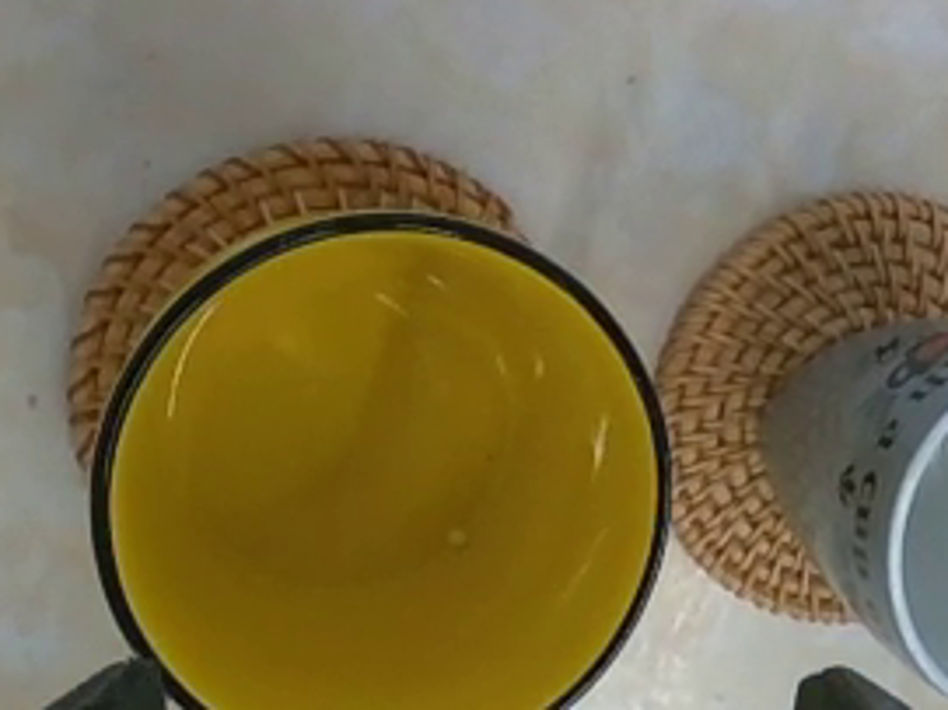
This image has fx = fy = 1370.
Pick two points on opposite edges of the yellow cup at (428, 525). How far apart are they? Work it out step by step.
Real span ~ 8.7 cm
Edges: (143, 339), (618, 649)
Span in the image = sqrt((618 - 143)**2 + (649 - 339)**2) = 567 px
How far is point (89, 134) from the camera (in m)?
0.274
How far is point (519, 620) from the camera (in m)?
0.246
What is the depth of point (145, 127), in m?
0.275
